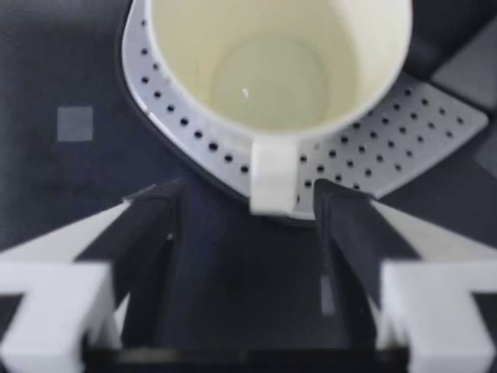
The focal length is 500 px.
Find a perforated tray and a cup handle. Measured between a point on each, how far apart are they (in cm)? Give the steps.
Perforated tray: at (420, 124), depth ≈ 23.0 cm
Cup handle: at (275, 155), depth ≈ 15.2 cm
Gap in the image plane ≈ 7.5 cm
Depth gap = 23.0 − 15.2 = 7.8 cm
Distance = √(gap in the image plane² + depth gap²) = √(7.5² + 7.8²) = 10.8 cm
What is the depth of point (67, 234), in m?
0.082
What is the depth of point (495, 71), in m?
0.201
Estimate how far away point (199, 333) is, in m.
0.255
